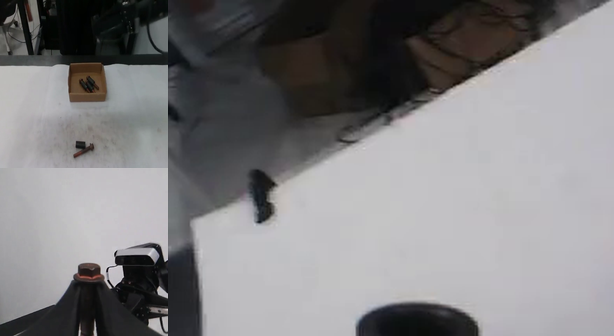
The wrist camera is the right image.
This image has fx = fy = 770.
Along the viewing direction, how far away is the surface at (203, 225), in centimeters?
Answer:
83.2 cm
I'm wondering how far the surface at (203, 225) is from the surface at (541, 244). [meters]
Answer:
0.401 m
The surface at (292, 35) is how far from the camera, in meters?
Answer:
2.287 m
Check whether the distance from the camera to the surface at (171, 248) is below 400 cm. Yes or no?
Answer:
Yes
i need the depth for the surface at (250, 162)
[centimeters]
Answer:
230.4 cm
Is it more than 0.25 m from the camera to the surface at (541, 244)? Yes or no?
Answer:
Yes
